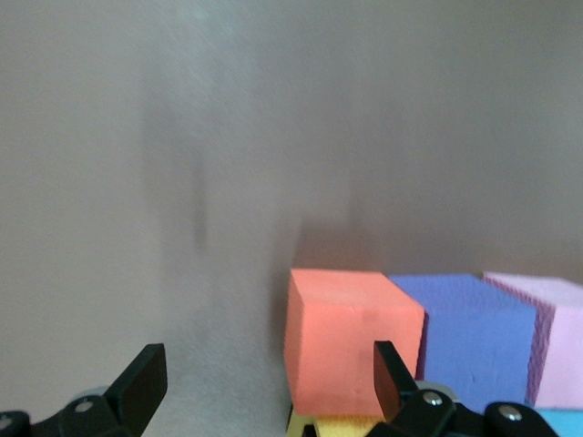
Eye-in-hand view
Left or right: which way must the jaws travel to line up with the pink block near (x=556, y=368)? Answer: right
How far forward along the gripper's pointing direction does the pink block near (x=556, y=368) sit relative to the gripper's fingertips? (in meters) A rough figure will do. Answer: ~0.02 m
